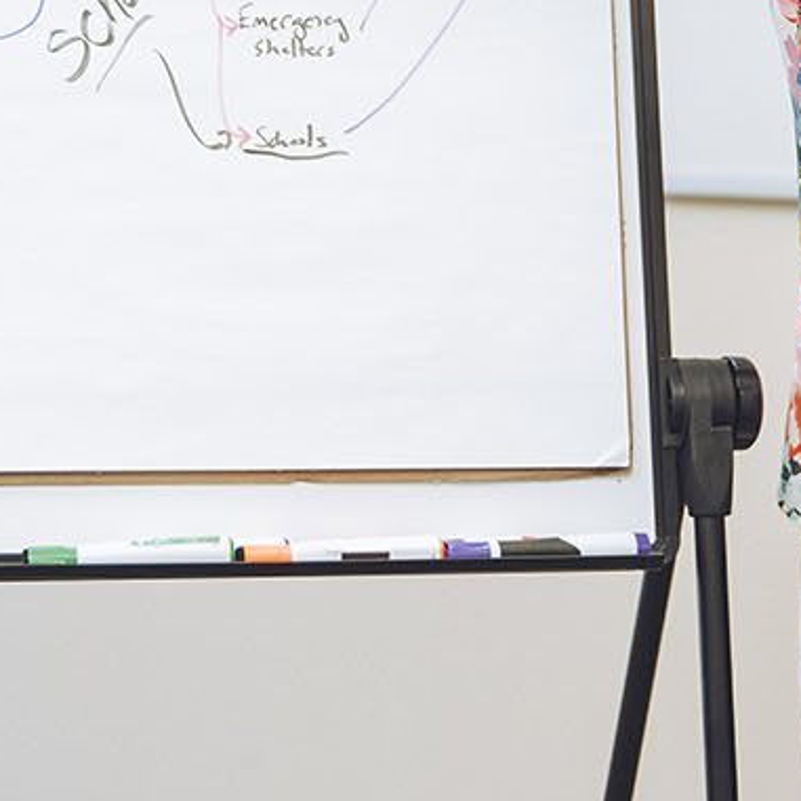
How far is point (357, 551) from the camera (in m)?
1.550
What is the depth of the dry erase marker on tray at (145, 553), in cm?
154.7
